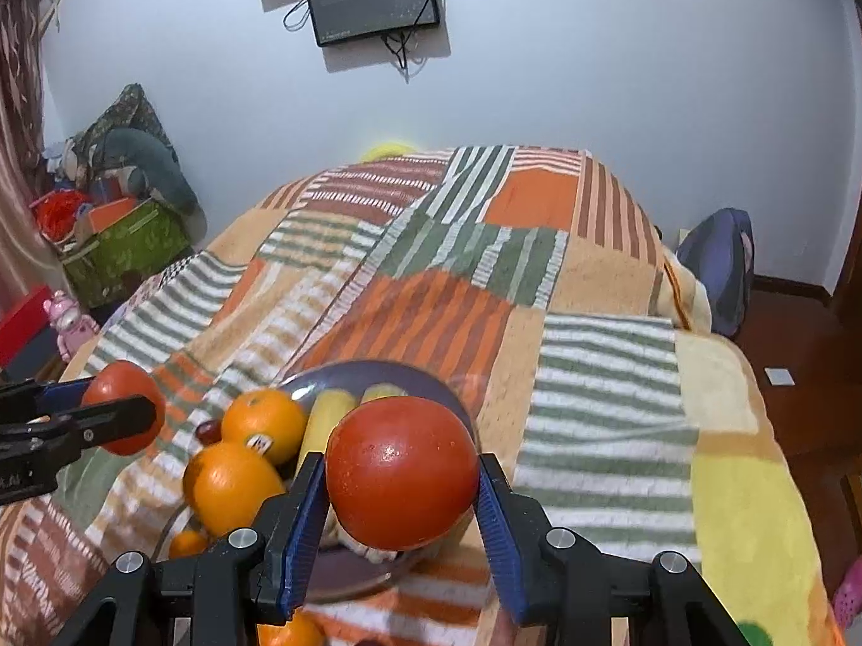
| the red fruit at pixel (400, 460) width | 42 mm |
| Euclidean distance the dark purple plate at pixel (344, 574) to the red fruit at pixel (400, 460) | 134 mm |
| the red fruit at pixel (400, 460) camera range | 97 mm |
